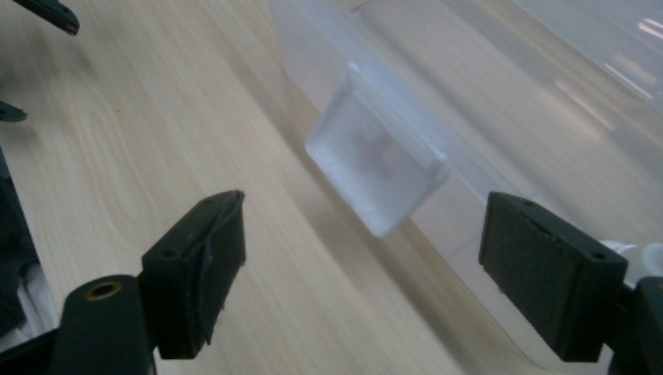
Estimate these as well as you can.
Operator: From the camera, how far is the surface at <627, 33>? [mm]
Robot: 290 mm
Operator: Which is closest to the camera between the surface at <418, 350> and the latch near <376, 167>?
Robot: The latch near <376, 167>
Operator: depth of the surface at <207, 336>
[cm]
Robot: 7.2 cm
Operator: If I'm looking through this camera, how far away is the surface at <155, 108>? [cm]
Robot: 26.2 cm
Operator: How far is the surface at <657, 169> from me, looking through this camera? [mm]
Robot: 240 mm
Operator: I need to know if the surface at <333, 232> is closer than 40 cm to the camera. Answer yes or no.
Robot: Yes
